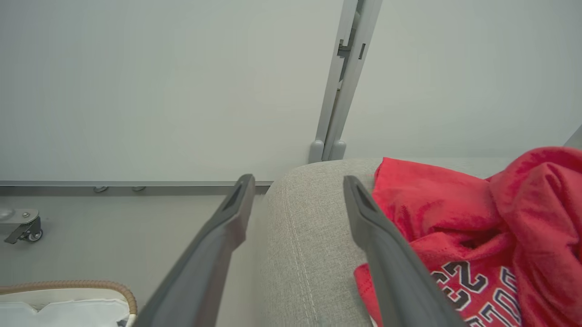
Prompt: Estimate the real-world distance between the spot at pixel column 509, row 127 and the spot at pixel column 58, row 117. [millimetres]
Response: 1300 mm.

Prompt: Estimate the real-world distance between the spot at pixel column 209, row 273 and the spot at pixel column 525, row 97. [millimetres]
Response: 981 mm.

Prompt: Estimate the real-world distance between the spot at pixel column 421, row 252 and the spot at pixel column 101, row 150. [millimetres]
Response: 721 mm.

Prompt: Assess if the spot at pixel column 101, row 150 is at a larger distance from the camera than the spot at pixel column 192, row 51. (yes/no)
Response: Yes.

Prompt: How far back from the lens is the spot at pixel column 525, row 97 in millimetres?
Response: 652 mm.

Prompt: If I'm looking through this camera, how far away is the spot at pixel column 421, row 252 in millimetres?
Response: 155 mm.

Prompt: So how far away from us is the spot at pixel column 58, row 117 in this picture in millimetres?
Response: 498 mm.

